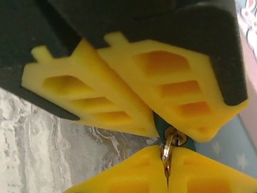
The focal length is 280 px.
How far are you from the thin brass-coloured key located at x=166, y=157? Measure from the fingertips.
0.012 meters
